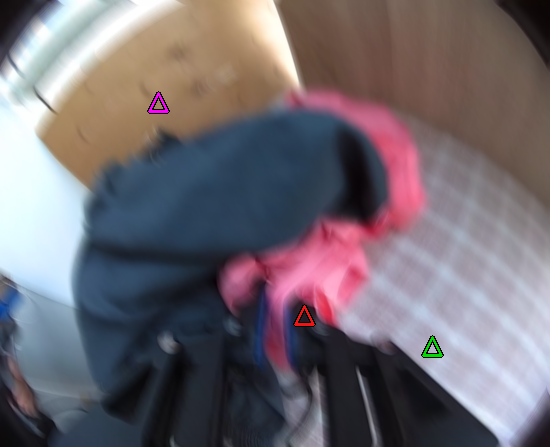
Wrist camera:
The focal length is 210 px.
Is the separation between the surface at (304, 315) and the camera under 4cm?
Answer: No.
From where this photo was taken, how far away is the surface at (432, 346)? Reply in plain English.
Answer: The surface at (432, 346) is at a depth of 9.8cm.
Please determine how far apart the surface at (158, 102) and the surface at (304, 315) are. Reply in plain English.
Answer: The Euclidean distance from the surface at (158, 102) to the surface at (304, 315) measures 32.1cm.
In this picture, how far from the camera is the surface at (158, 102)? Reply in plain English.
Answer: Along the camera's viewing axis, the surface at (158, 102) is 22.9cm out.
